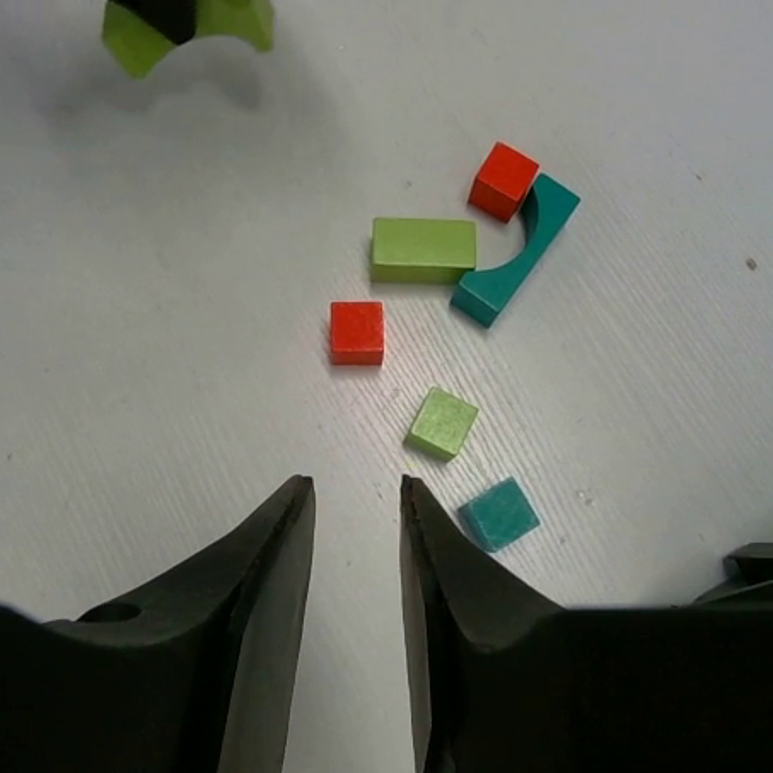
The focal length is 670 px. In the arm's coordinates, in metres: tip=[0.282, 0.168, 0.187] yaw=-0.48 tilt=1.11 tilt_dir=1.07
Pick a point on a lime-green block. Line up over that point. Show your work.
Lime-green block: at (415, 251)
Going straight down, the gripper lands at: (353, 535)
Error right in the picture ~ 0.026 m
Error up in the picture ~ 0.133 m
Picture right, in the arm's axes = (cos(yaw), sin(yaw)) = (cos(-0.48), sin(-0.48)) = (0.887, -0.462)
Picture up, in the arm's axes = (-sin(yaw), cos(yaw)) = (0.462, 0.887)
Move = error right * picture right + error up * picture up = 0.026 * (0.887, -0.462) + 0.133 * (0.462, 0.887) = (0.085, 0.106) m
Target = tip + move = (0.282, 0.168) + (0.085, 0.106) = (0.367, 0.274) m
Distance to move = sqrt(0.085**2 + 0.106**2) = 0.136 m
Lined up before moving (within 0.02 m)? 0.136 >= 0.02, so no
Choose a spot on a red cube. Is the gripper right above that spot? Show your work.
Red cube: at (507, 174)
Going straight down, the gripper lands at: (353, 535)
Error right in the picture ~ 0.072 m
Error up in the picture ~ 0.175 m
Picture right, in the arm's axes = (cos(yaw), sin(yaw)) = (cos(-0.48), sin(-0.48)) = (0.887, -0.462)
Picture up, in the arm's axes = (-sin(yaw), cos(yaw)) = (0.462, 0.887)
Move = error right * picture right + error up * picture up = 0.072 * (0.887, -0.462) + 0.175 * (0.462, 0.887) = (0.145, 0.122) m
Target = tip + move = (0.282, 0.168) + (0.145, 0.122) = (0.427, 0.290) m
Distance to move = sqrt(0.145**2 + 0.122**2) = 0.189 m
Lined up (within 0.02 m)? 0.189 >= 0.02, so no
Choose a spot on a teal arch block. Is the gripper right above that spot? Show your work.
Teal arch block: at (483, 290)
Going straight down, the gripper lands at: (353, 535)
Error right in the picture ~ 0.060 m
Error up in the picture ~ 0.115 m
Picture right, in the arm's axes = (cos(yaw), sin(yaw)) = (cos(-0.48), sin(-0.48)) = (0.887, -0.462)
Picture up, in the arm's axes = (-sin(yaw), cos(yaw)) = (0.462, 0.887)
Move = error right * picture right + error up * picture up = 0.060 * (0.887, -0.462) + 0.115 * (0.462, 0.887) = (0.106, 0.074) m
Target = tip + move = (0.282, 0.168) + (0.106, 0.074) = (0.388, 0.242) m
Distance to move = sqrt(0.106**2 + 0.074**2) = 0.129 m
Lined up (within 0.02 m)? 0.129 >= 0.02, so no
